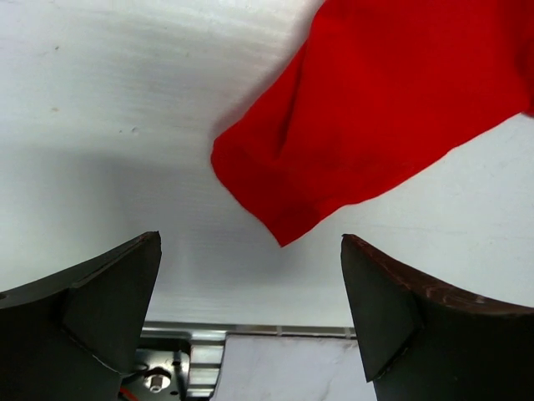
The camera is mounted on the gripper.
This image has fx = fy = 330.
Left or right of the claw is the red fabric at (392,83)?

Right

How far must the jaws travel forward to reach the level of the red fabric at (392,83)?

5.3 centimetres

